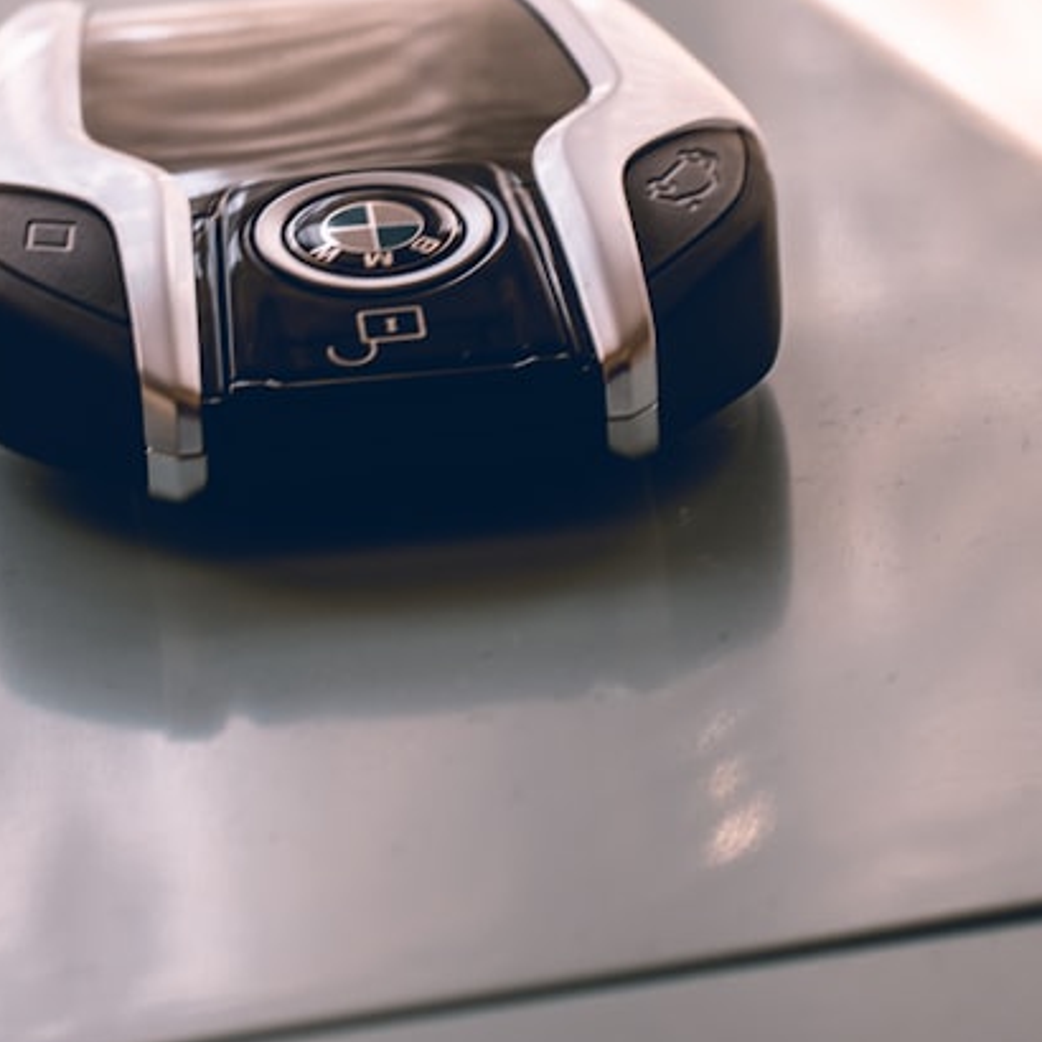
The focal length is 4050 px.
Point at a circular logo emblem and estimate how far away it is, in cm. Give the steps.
Location: (374, 230)
Edge pixels: (255, 235), (491, 222)
Span in pixels = sqrt((491 - 255)^2 + (235 - 222)^2) = 236 px
Physical span ≈ 1.5 cm
Depth = focal length * physical span / span in pixels = 4050 * 1.5 / 236 = 25.7 cm
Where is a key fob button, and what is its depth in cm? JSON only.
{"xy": [49, 245], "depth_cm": 26.3}
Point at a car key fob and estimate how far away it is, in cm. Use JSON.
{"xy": [349, 230], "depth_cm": 26.3}
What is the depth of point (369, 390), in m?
0.253
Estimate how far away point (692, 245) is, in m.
0.262
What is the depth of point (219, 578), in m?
0.254
